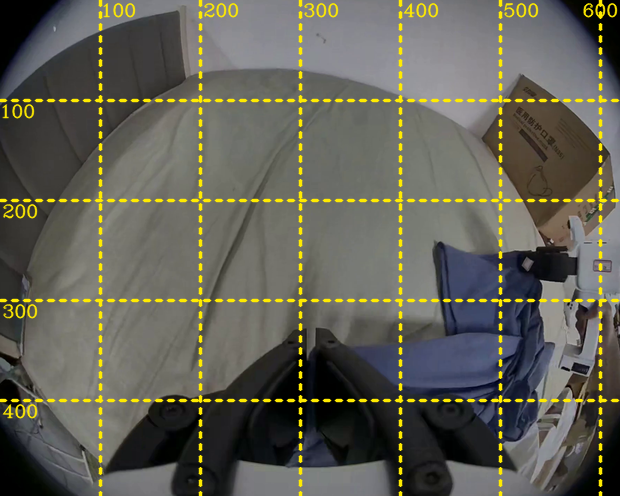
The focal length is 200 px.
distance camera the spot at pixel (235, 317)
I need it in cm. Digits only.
17.1
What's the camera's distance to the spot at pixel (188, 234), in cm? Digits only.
20.3
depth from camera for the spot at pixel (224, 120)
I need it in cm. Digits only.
32.8
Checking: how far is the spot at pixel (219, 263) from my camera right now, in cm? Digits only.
19.3
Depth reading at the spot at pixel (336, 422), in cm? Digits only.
6.7
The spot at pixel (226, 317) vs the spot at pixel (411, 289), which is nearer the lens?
spot at pixel (226, 317)
